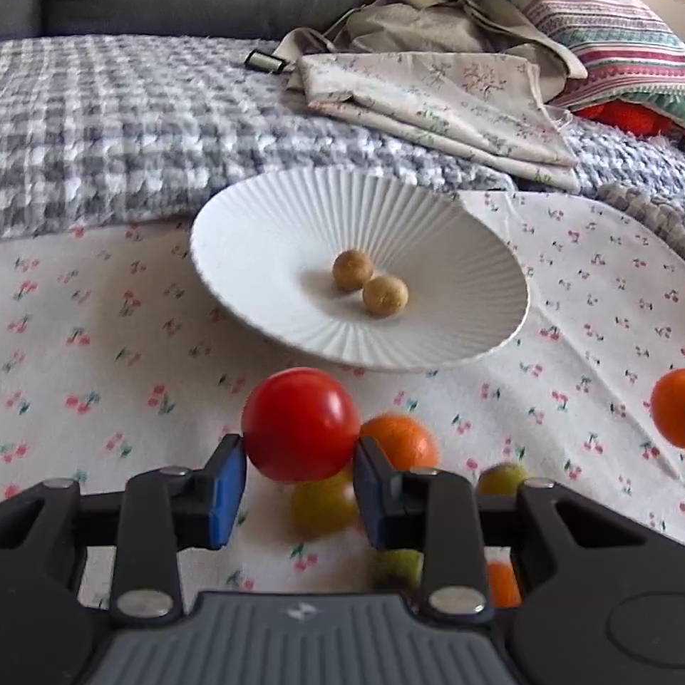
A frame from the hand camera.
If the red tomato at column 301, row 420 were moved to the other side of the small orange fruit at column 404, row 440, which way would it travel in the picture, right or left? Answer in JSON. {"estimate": "right"}
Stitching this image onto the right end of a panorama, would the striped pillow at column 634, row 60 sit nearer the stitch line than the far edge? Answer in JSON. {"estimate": "no"}
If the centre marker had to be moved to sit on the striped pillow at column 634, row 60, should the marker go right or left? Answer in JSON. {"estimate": "right"}
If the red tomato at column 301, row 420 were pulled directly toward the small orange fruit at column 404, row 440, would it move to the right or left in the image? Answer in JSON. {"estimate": "right"}
